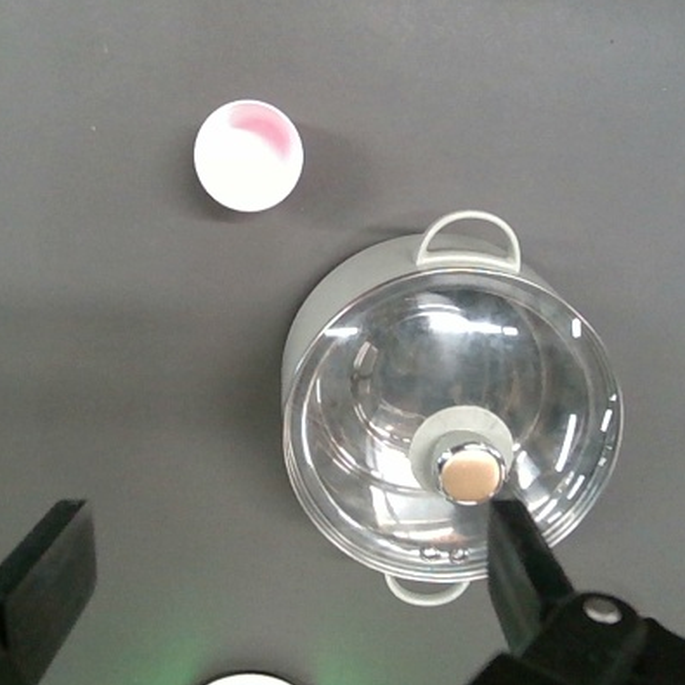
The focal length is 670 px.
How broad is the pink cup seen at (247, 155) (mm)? 81
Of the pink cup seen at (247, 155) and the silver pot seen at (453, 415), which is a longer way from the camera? pink cup
